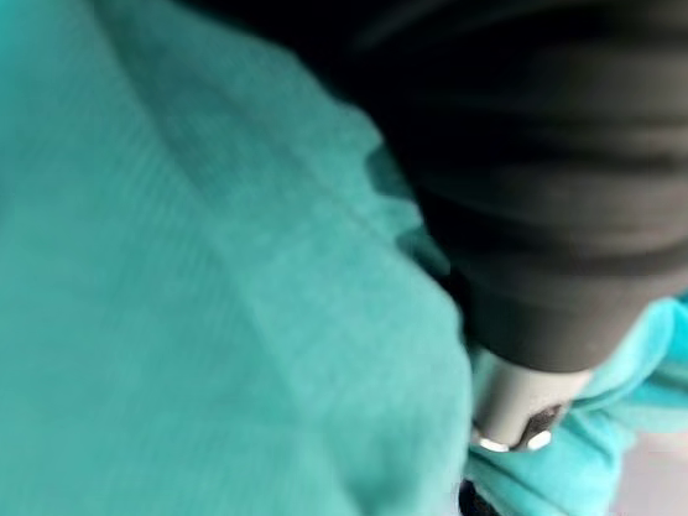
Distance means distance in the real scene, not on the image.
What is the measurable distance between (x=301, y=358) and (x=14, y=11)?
0.244 ft

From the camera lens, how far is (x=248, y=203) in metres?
0.07

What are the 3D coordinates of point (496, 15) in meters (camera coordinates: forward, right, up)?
(0.059, 0.024, 0.037)

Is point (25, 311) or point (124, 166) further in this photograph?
point (124, 166)

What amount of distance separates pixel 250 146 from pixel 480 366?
7.3 cm

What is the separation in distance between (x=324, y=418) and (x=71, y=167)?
0.229 feet

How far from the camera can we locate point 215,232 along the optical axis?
0.251 feet

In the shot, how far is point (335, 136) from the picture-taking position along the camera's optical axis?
0.07 metres

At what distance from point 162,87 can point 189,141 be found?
10 mm

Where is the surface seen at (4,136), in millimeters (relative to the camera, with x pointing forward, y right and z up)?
(61, -56, 20)

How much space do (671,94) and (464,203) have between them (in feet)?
0.14

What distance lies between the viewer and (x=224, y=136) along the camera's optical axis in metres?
0.07

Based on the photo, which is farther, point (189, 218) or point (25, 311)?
point (189, 218)

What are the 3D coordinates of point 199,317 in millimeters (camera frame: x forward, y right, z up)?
(73, -28, -12)

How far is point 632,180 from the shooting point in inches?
2.89

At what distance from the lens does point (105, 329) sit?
6.3 centimetres

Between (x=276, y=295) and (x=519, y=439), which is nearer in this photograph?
(x=276, y=295)

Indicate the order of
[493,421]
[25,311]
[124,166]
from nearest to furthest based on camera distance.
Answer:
[25,311]
[124,166]
[493,421]

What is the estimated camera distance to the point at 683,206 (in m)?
0.08

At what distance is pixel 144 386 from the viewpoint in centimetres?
6.5

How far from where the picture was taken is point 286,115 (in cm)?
7.4

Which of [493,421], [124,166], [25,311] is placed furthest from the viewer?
[493,421]
